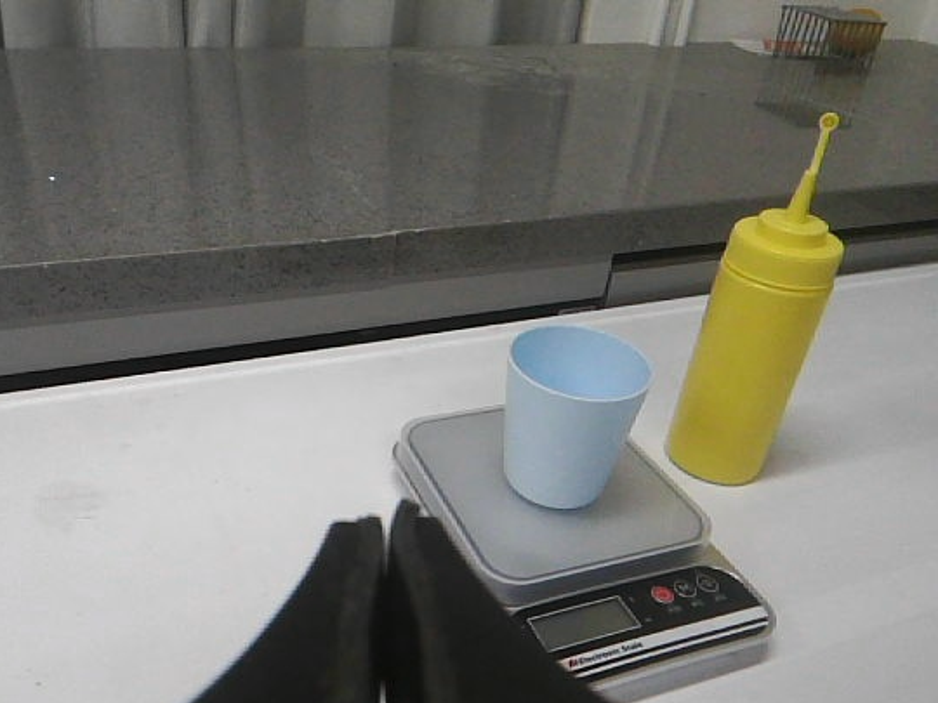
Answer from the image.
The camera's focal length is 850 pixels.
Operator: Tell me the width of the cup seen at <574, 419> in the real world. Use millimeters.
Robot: 68mm
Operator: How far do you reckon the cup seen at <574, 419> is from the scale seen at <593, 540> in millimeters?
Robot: 74mm
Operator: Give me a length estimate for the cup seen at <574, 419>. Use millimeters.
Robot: 102mm
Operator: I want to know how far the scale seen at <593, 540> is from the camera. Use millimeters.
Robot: 458mm
